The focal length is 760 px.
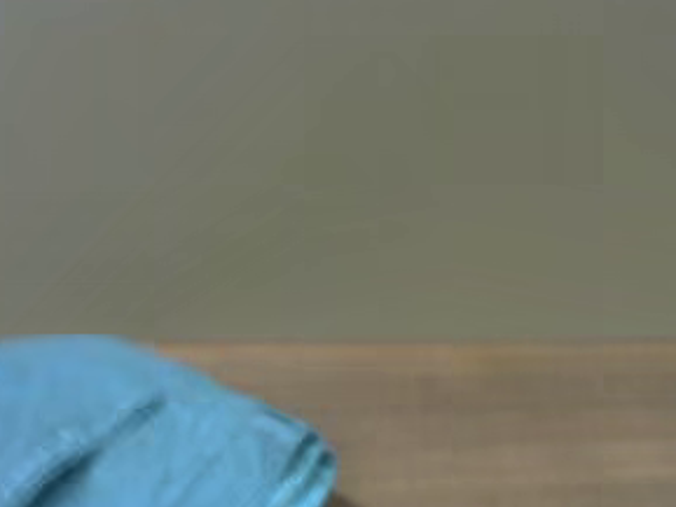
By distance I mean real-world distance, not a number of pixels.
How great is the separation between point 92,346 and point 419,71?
0.305 metres

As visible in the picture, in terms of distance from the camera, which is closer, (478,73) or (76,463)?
(76,463)

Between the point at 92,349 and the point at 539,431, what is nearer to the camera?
the point at 92,349

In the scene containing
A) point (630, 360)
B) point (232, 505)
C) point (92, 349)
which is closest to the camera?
point (232, 505)

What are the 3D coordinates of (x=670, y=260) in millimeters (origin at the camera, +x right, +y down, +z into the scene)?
(299, 5, 651)

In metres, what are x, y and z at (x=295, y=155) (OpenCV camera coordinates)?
(-0.030, -0.075, 0.606)

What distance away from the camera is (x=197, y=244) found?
0.647 meters

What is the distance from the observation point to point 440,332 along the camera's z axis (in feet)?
2.262

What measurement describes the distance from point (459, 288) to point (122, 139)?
29.6 centimetres

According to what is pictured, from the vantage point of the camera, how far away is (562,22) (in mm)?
549

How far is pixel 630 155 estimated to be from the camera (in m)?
0.601

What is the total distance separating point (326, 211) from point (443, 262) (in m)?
0.110

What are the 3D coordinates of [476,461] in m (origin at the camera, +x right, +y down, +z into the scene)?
(0.106, 0.160, 0.565)

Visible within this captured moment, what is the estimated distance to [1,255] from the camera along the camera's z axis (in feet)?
2.146

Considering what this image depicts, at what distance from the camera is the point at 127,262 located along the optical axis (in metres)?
0.657

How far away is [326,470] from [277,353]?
0.217 metres

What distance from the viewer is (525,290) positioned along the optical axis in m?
0.667

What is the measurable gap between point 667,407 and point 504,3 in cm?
35.9

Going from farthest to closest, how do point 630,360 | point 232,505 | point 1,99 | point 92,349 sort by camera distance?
1. point 630,360
2. point 1,99
3. point 92,349
4. point 232,505

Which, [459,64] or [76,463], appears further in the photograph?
[459,64]

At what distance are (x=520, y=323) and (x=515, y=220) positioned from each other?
0.108 metres

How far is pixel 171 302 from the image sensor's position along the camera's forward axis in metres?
0.675

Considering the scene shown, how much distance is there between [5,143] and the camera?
0.605 metres
